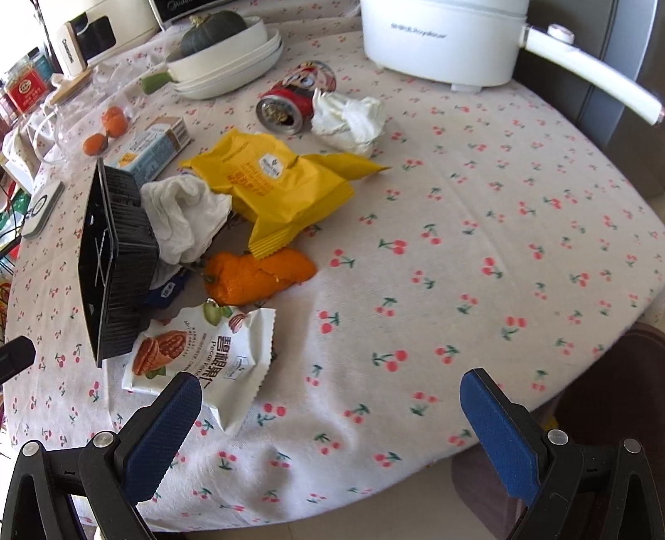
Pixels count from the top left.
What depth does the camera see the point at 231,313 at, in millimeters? Roughly 159mm from the viewpoint.
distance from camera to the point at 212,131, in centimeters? Roughly 27.4cm.
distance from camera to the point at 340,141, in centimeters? Approximately 20.1cm.
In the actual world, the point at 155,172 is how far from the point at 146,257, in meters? It comes to 0.162m.
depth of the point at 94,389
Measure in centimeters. Looks like 15.4cm.
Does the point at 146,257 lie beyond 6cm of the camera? yep
